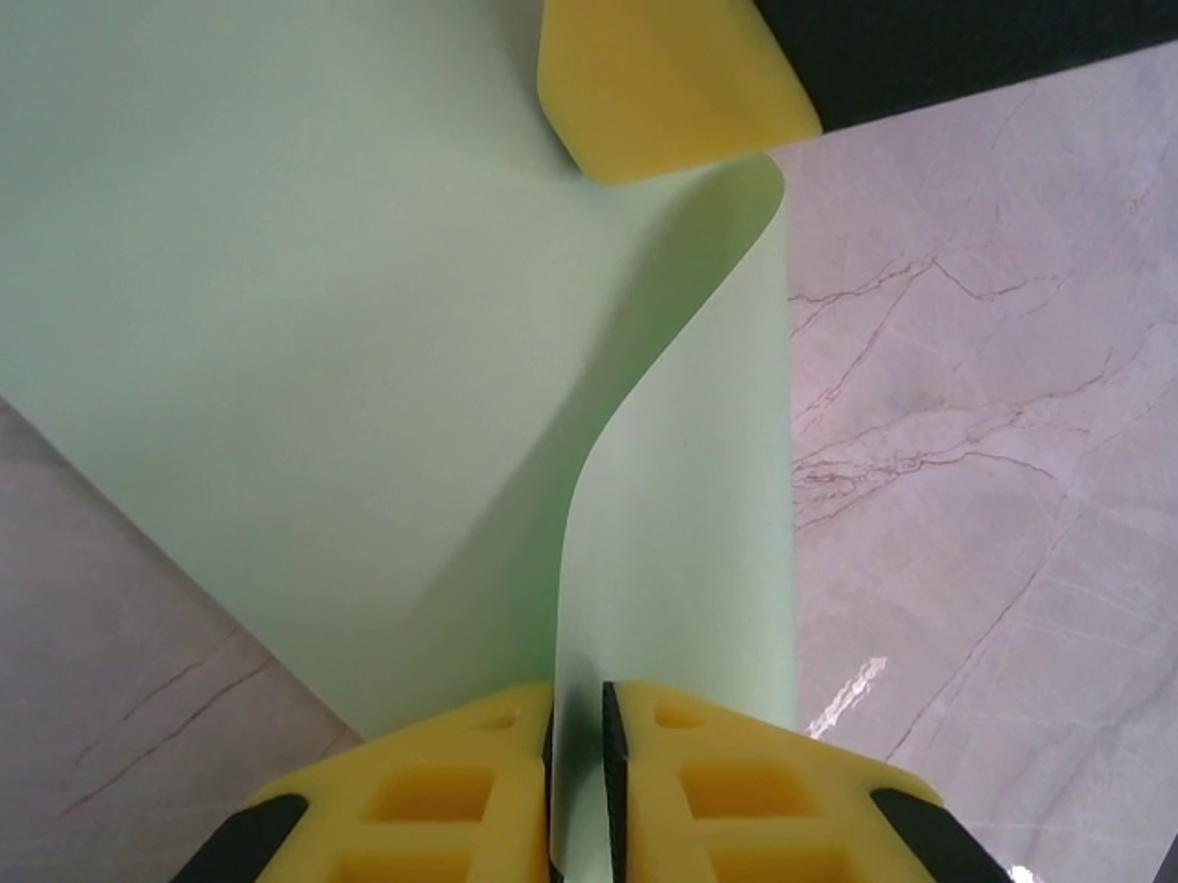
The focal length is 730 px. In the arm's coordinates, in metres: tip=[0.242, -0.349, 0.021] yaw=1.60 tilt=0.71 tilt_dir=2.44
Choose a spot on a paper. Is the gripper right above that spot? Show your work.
Paper: pixel (328, 317)
Going straight down, the gripper lands at: (582, 715)
Error right in the picture ≈ -0.032 m
Error up in the picture ≈ 0.049 m
Picture right, in the arm's axes = (cos(yaw), sin(yaw)) = (cos(1.60), sin(1.60)) = (-0.029, 1.000)
Picture up, in the arm's axes = (-sin(yaw), cos(yaw)) = (-1.000, -0.029)
Move = error right × picture right + error up × picture up = -0.032 × (-0.029, 1.000) + 0.049 × (-1.000, -0.029) = (-0.048, -0.033) m
New position = tip + move = (0.242, -0.349) + (-0.048, -0.033) = (0.194, -0.382) m
Length of the move = √((-0.048)² + (-0.033)²) = 0.058 m
Lined up (within 0.02 m)? 0.058 ≥ 0.02, so no
